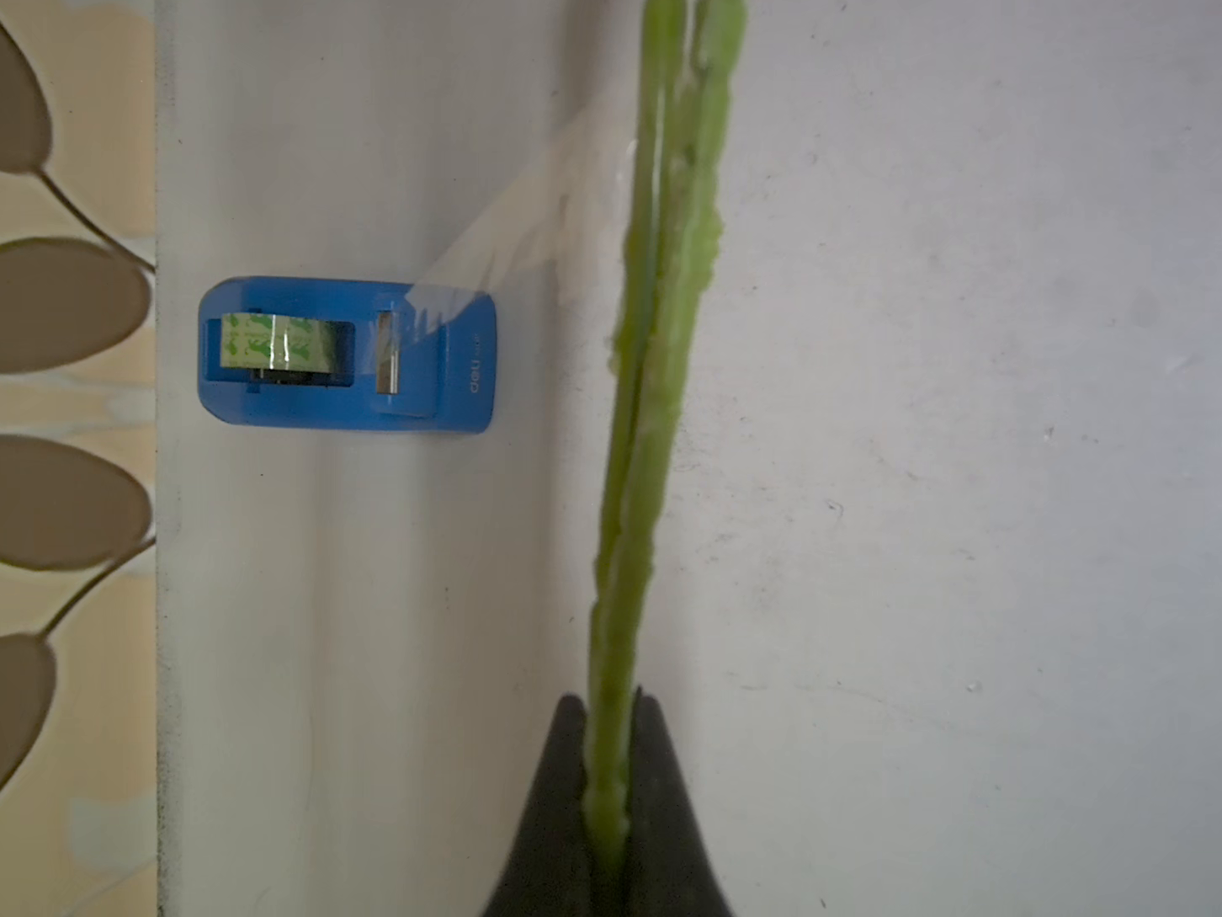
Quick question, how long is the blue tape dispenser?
Around 116 millimeters

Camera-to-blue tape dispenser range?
Around 204 millimeters

